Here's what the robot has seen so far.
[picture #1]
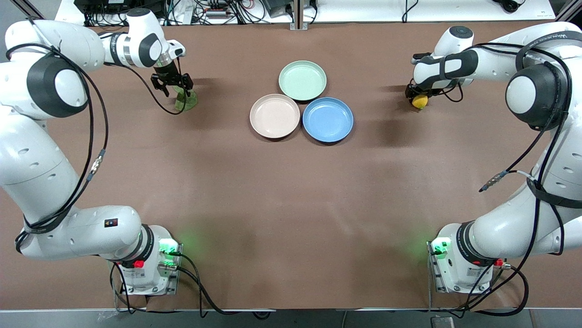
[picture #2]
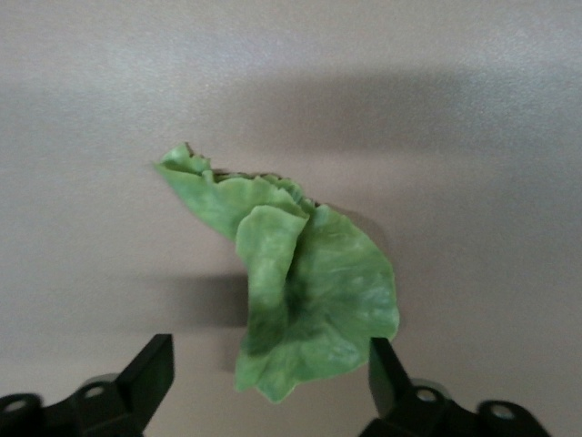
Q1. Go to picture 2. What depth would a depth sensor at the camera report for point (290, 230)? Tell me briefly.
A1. Point (290, 230) sits 14.9cm from the camera.

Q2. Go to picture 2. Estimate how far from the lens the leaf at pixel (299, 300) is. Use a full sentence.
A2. The photo places the leaf at pixel (299, 300) at a depth of 17.4cm.

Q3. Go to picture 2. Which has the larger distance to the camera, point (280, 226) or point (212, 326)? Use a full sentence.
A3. Ranking point (280, 226) and point (212, 326) by depth, the farther comes out as point (212, 326).

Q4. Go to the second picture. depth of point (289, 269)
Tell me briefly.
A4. The range from the camera to point (289, 269) is 16.7cm.

